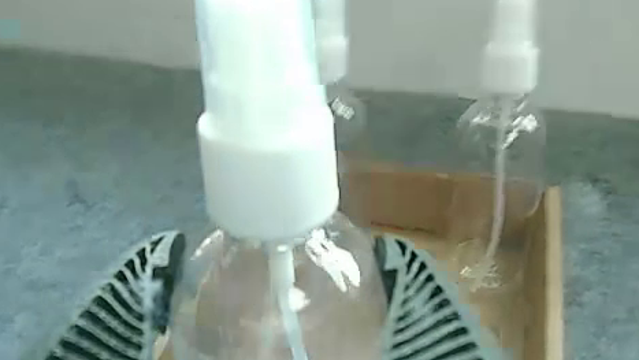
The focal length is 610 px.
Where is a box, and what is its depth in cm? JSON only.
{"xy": [407, 203], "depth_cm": 34.7}
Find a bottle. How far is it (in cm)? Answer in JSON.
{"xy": [500, 132], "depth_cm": 27.6}
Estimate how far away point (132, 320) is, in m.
0.099
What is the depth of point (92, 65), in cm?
58.8
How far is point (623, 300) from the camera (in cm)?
30.4
